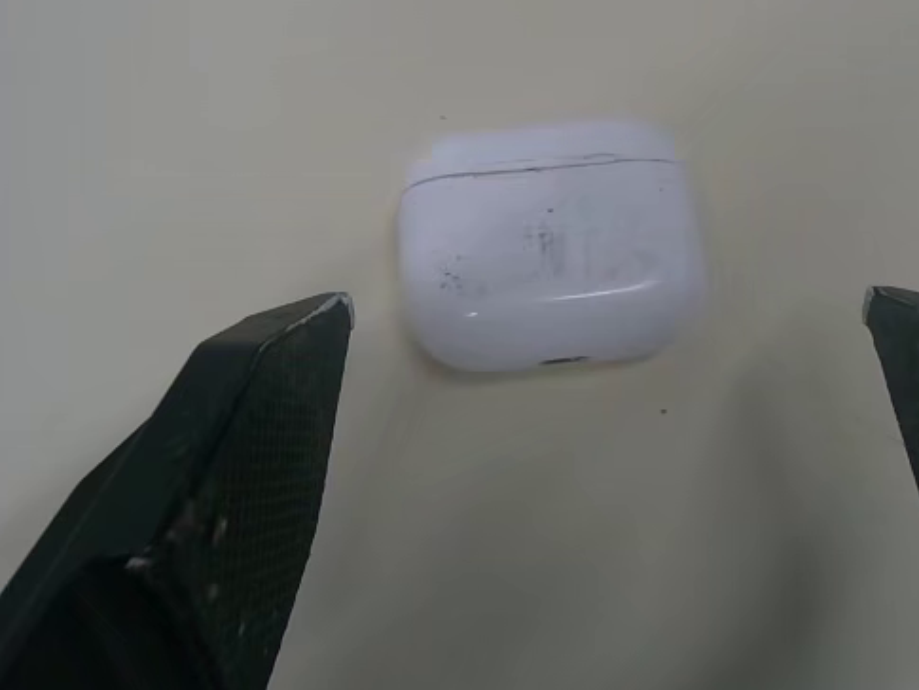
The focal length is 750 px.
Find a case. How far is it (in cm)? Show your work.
Location: (544, 253)
Edge pixels: (399, 260), (699, 233)
Span in pixels = sqrt((699 - 399)^2 + (260 - 233)^2) = 301 px
Actual span: about 4.4 cm
Distance from the camera = focal length * actual span / span in pixels = 750 * 4.4 / 301 = 11.0 cm
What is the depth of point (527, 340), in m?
0.105
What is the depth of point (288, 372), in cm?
7.8
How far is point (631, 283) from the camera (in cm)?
10.5
